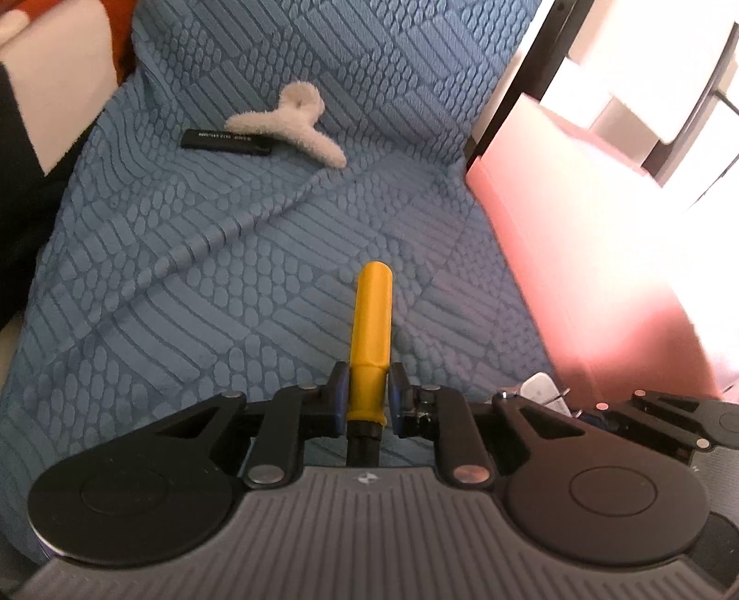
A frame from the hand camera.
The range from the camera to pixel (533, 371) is 24.6 centimetres.
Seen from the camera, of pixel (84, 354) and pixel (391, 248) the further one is pixel (391, 248).
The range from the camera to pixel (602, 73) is 27.9 centimetres.
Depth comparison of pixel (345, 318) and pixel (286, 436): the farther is pixel (345, 318).
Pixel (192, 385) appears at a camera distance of 16.2 centimetres.
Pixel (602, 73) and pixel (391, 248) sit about 35.3 centimetres from each other.
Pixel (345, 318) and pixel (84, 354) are 16.4 centimetres apart.
